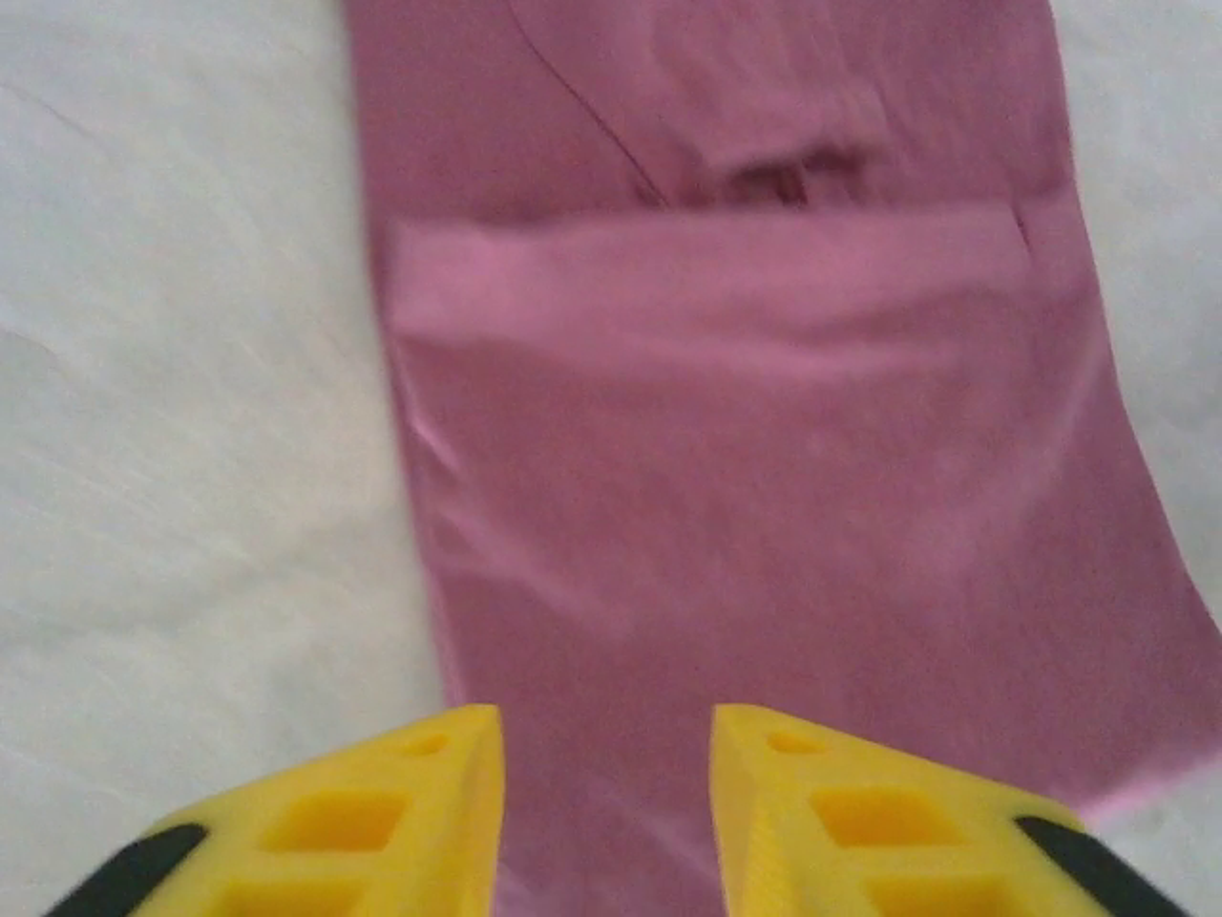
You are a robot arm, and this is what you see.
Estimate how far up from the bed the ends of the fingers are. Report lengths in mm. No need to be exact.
About 103 millimeters
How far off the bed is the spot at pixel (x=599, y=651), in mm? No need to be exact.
About 0 millimeters
